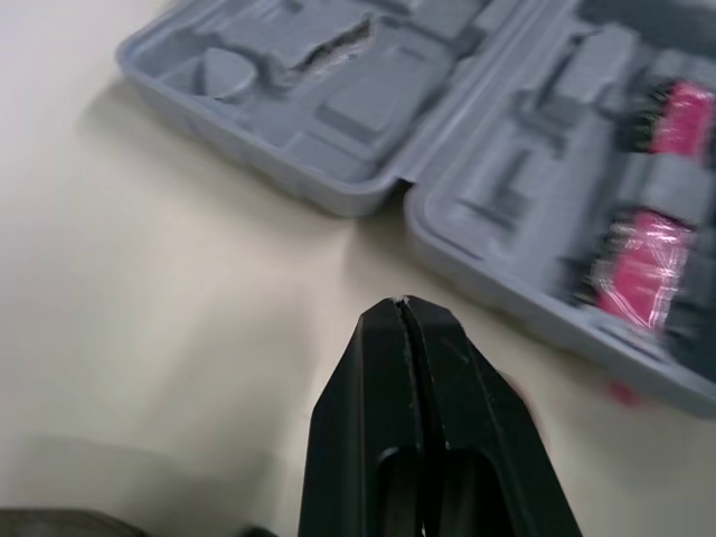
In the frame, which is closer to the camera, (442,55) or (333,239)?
(333,239)

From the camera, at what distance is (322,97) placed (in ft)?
0.611

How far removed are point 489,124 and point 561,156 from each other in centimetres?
3.4

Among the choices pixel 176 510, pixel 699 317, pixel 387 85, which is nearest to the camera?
pixel 176 510

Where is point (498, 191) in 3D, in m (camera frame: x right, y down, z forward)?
(0.050, -0.030, 0.166)

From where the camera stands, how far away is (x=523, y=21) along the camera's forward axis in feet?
0.648

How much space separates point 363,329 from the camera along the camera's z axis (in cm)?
7.5

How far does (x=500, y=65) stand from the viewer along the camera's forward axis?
0.603ft

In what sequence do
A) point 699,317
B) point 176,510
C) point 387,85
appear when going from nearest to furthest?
point 176,510, point 699,317, point 387,85

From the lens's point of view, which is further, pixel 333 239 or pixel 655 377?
pixel 333 239

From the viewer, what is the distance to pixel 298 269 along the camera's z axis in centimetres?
15.1

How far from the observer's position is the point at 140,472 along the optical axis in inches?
4.69

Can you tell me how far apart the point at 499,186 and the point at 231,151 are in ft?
0.336

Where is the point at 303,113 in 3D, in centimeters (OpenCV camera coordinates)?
(-2.6, -6.5, 18.1)

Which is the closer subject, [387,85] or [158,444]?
[158,444]

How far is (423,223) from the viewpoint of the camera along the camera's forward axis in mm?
139

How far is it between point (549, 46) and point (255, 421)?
197mm

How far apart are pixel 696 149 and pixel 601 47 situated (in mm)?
65

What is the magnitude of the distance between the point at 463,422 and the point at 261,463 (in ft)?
0.276

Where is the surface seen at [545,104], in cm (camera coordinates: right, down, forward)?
(7.7, -7.1, 18.7)

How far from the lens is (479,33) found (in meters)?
0.204

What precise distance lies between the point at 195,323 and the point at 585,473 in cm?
12.6

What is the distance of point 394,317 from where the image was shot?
8.1 cm
